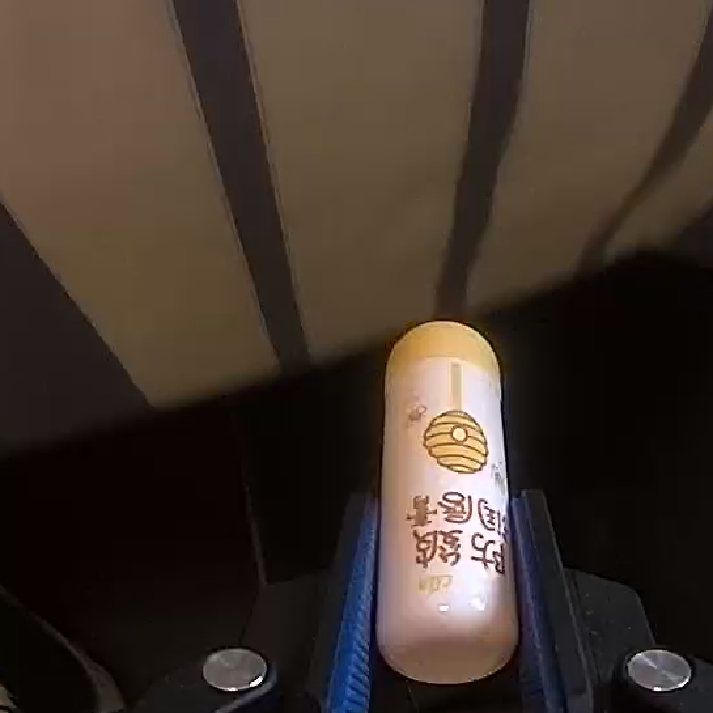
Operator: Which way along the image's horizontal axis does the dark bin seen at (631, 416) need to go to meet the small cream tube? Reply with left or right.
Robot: Left.
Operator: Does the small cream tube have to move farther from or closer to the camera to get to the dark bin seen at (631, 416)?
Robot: Farther.
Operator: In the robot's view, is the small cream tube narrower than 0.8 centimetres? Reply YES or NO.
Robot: NO.
